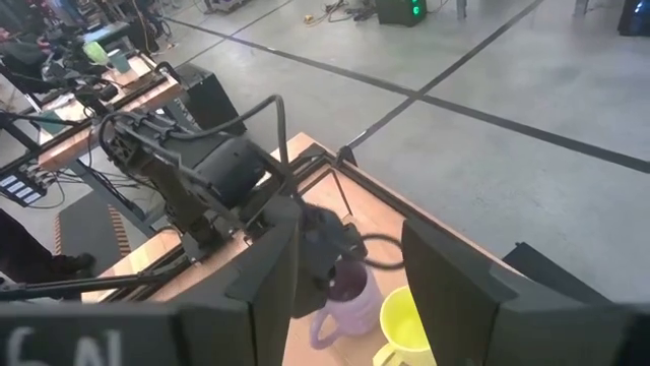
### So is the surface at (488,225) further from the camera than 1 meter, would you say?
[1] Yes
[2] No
1

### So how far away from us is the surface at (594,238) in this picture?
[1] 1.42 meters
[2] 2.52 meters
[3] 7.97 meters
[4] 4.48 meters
1

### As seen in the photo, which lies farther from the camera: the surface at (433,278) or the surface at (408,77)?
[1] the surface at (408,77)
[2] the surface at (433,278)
1

